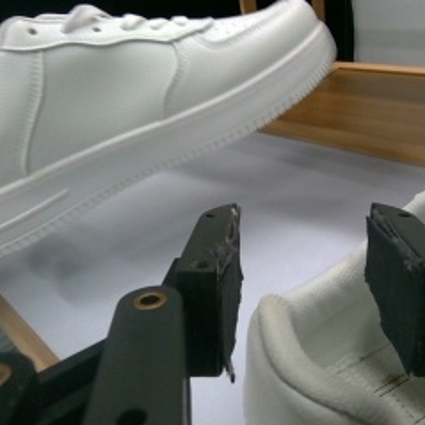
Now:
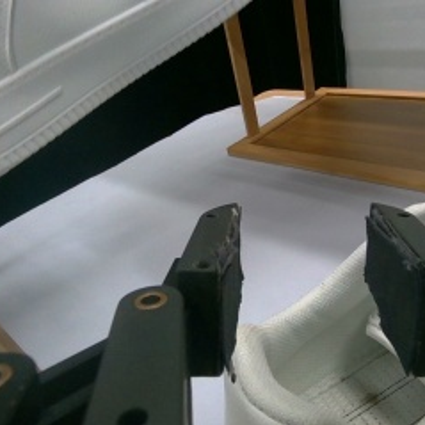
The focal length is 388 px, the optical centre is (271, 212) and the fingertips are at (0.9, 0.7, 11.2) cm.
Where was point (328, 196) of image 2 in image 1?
[343, 172]
